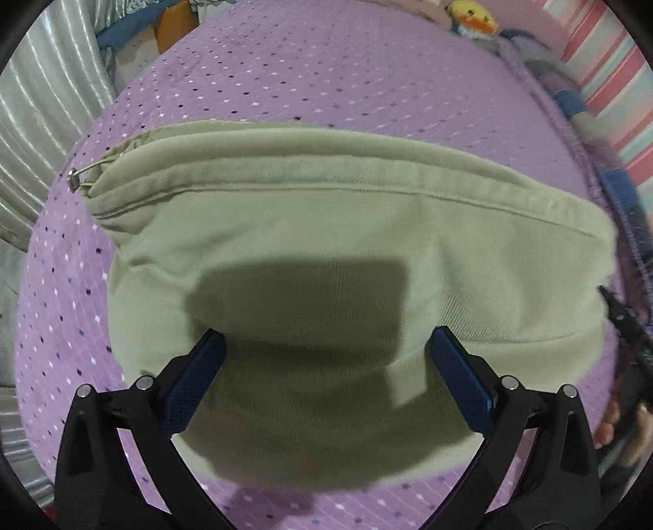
(1) The purple dotted bedspread @ x=285, y=82 is how far from the camera (cm)? Digits only.
Solution: 38.0
(2) How far away does pixel x=152, y=88 sit from the point where this was shot (cm)? Digits only.
Solution: 33.5
(3) Now determine: pixel x=156, y=120 or pixel x=285, y=82, which is farther from the camera?
Solution: pixel x=285, y=82
(4) If I'm looking through this camera, how far away is pixel x=258, y=91 (cm)? Digits only.
Solution: 36.0
(5) how far between the purple dotted bedspread @ x=285, y=82 and pixel x=378, y=65
I need it in cm. Digits only.
Solution: 26.3
(6) Can you estimate how far pixel x=156, y=120 is from pixel x=361, y=119 (cm)? Digits only.
Solution: 35.7
